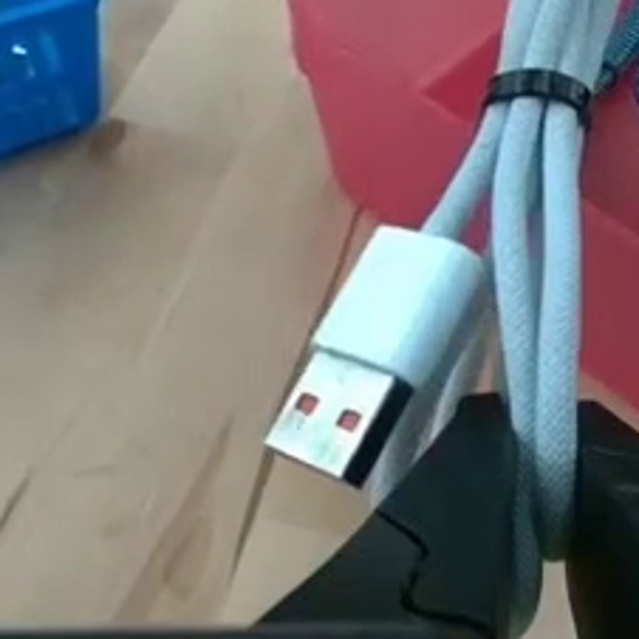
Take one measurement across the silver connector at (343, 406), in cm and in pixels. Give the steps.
Real size ~ 1.2 cm
Endpoints: (313, 466), (364, 365)
Size in pixels = sqrt((364 - 313)**2 + (466 - 365)**2) = 113 px
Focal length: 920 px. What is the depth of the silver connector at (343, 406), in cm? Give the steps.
Distance from the camera = focal length * real size / size in pixels = 920 * 1.2 / 113 = 9.8 cm
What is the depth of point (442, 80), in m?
0.306
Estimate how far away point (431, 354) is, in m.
0.103
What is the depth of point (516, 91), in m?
0.110
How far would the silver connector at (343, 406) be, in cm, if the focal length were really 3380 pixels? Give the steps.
Distance from the camera = focal length * real size / size in pixels = 3380 * 1.2 / 113 = 35.9 cm
